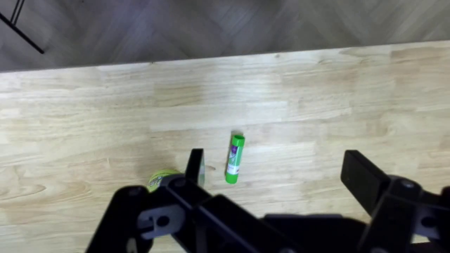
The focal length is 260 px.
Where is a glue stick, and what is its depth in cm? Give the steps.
Location: (235, 160)
Endpoints: (230, 183), (239, 134)
Apparent size = √((239 - 230)² + (183 - 134)²) = 50 px
True size ≈ 10.9 cm
Depth = focal length × true size / apparent size = 260 × 10.9 / 50 = 56.7 cm
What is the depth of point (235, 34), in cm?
112.1
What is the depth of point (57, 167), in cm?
54.2
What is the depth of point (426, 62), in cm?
49.9
